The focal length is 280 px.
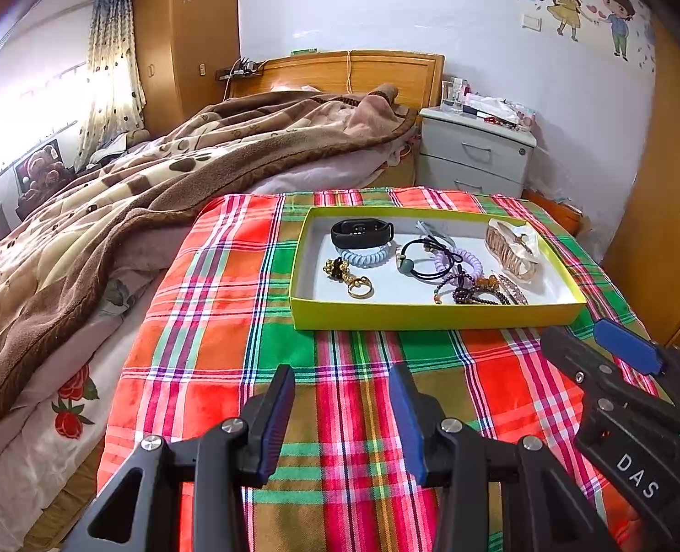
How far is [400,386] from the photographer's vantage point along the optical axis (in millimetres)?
98

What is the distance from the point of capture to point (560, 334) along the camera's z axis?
104 mm

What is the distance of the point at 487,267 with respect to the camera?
0.907ft

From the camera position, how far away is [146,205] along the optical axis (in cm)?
47.5

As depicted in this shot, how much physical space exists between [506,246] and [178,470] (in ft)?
1.030

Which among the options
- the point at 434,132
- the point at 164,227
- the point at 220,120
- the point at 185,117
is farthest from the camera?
the point at 185,117

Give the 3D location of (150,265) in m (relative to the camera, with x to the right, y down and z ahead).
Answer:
(-0.319, -0.024, 0.397)

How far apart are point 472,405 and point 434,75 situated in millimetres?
1329

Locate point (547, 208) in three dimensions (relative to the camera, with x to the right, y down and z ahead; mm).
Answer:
(852, -300, 908)

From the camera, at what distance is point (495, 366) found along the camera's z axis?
185 mm

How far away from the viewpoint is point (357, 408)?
0.549 feet

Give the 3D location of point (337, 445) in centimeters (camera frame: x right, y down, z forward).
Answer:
(-0.2, 10.2, 14.9)

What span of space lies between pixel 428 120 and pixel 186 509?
104.1 cm

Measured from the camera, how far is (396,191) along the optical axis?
0.407m

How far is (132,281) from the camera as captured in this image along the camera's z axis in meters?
0.369

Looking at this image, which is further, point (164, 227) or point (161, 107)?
point (161, 107)

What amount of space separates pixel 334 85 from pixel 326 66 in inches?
5.48

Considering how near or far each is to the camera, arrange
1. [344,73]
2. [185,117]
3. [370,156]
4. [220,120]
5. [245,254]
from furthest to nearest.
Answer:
[185,117], [344,73], [220,120], [370,156], [245,254]

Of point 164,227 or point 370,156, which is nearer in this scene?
point 164,227

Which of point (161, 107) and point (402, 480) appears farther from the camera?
point (161, 107)

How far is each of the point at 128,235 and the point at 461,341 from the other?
0.470 metres

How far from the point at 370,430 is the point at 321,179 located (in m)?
0.544

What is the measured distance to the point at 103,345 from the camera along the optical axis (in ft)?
1.029
